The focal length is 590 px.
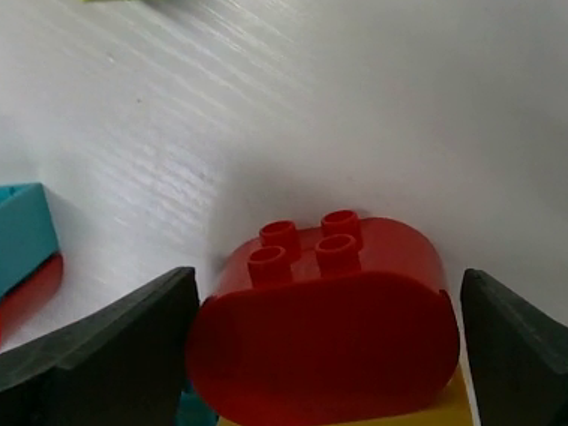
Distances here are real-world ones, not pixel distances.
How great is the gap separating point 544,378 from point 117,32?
0.119 m

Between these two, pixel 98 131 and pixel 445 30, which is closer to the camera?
pixel 445 30

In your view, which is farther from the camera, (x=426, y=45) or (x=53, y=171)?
(x=53, y=171)

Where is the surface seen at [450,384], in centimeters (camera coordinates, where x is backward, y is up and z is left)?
(-13.2, -3.9, -3.8)

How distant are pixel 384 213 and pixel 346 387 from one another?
4.6 cm

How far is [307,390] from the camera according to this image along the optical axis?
127 mm

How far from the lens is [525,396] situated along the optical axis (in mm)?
94

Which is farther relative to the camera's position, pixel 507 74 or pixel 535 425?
pixel 507 74

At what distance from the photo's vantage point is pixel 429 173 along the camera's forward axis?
14.5cm

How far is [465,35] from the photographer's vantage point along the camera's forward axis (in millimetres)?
132

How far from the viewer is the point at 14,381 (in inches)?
3.19

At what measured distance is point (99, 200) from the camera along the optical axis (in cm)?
16.0

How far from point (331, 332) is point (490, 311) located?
0.033 m

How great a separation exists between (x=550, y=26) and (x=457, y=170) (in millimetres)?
40

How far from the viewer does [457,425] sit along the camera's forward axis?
0.125 meters

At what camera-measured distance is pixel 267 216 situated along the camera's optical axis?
15.5 cm

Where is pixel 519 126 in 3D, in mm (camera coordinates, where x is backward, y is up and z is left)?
(-137, 21, -57)

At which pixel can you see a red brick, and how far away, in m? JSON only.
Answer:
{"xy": [322, 324], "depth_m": 0.121}
